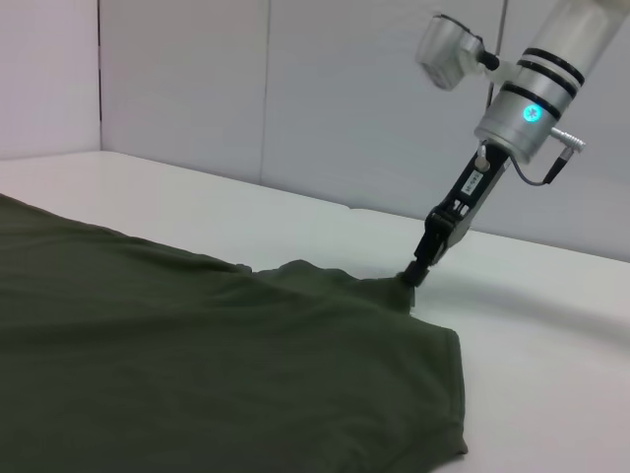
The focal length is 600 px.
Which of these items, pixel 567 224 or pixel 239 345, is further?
pixel 567 224

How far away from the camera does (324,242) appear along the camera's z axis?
2.530ft

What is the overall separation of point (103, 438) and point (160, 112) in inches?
33.79

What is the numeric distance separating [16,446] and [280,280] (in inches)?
12.40

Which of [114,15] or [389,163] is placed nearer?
[389,163]

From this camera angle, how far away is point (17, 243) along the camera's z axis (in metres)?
0.654

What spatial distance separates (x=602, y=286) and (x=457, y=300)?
0.671 ft

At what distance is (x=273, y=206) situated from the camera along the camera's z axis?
0.925 m

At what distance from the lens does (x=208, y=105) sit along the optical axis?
1066 millimetres

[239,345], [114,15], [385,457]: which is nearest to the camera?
[385,457]

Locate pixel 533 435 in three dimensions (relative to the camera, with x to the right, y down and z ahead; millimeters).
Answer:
(150, 130, 405)

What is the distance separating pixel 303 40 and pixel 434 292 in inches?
19.76

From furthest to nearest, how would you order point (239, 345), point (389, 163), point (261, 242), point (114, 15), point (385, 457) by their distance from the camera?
point (114, 15), point (389, 163), point (261, 242), point (239, 345), point (385, 457)

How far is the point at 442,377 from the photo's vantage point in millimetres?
454

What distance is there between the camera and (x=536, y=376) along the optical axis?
0.481m

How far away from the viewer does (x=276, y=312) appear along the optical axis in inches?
20.99

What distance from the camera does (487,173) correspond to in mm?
533

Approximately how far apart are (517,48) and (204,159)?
22.20 inches

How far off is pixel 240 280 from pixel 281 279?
49 millimetres

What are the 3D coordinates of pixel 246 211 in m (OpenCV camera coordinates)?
(-0.090, -0.043, 0.878)

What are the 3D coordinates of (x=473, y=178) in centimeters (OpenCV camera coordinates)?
(14.8, -5.5, 53.8)

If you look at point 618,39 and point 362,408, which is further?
point 618,39

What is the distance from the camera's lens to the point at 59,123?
1116mm
